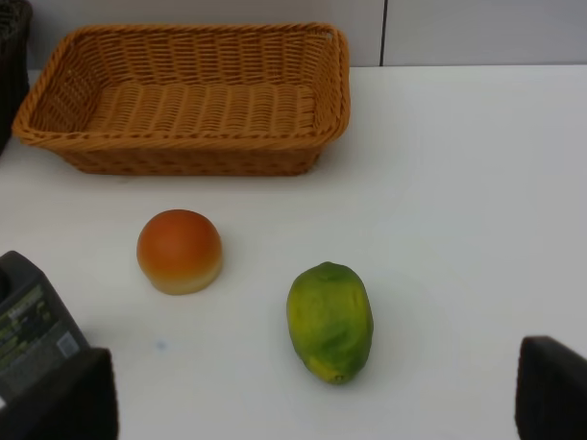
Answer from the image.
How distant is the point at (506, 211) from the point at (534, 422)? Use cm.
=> Roughly 44.5 cm
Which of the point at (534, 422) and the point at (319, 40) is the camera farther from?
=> The point at (319, 40)
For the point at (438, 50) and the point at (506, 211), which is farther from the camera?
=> The point at (438, 50)
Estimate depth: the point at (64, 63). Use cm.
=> Roughly 60.0 cm
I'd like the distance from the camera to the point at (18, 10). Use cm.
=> Roughly 61.2 cm
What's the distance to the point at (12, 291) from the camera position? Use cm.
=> Roughly 34.4 cm
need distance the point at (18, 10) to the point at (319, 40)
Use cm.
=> Roughly 31.2 cm
